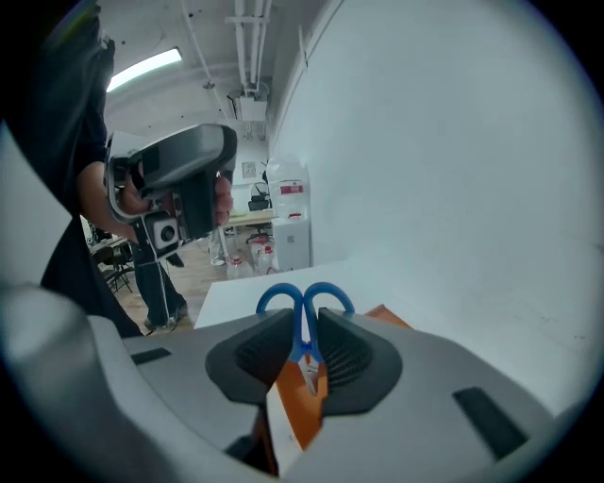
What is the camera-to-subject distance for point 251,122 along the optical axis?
10.793 feet

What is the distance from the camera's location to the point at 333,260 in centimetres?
79.4

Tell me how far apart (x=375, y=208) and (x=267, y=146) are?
18.192 ft

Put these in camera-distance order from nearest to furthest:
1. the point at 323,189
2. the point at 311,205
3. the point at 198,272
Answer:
the point at 323,189
the point at 311,205
the point at 198,272

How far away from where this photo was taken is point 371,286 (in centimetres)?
44.8

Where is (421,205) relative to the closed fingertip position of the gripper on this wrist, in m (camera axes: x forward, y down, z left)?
(0.185, -0.138, -0.297)

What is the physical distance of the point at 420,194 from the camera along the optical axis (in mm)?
289

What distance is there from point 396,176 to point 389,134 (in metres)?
0.135

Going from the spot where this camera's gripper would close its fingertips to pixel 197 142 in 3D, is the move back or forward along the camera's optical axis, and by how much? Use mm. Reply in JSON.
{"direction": "back", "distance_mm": 40}

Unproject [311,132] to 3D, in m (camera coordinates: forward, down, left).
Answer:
(0.853, -0.742, -0.052)

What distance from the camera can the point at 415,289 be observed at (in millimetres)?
323

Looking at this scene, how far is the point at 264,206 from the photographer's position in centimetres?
350.7

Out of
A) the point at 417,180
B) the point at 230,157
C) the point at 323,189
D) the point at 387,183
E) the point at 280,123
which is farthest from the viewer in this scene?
the point at 280,123

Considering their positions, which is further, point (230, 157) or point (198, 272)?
point (198, 272)

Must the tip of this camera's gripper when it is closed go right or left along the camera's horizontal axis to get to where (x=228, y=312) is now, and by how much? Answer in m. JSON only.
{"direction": "left", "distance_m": 0.203}

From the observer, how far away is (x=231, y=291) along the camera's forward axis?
43.6 cm

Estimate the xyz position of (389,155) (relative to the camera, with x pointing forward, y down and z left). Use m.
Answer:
(0.353, -0.252, -0.254)

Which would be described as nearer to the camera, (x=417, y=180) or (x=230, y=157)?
(x=230, y=157)

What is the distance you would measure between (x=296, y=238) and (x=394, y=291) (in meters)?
0.799

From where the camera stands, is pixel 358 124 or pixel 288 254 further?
pixel 288 254

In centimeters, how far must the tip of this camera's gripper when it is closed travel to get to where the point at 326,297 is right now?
32.9

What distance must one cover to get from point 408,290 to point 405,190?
283mm

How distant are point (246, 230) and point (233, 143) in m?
4.494

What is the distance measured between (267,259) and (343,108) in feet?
4.391

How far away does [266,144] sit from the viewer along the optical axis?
458.0cm

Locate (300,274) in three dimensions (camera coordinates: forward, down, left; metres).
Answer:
(0.530, 0.131, 0.014)

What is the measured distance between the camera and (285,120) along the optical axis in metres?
1.552
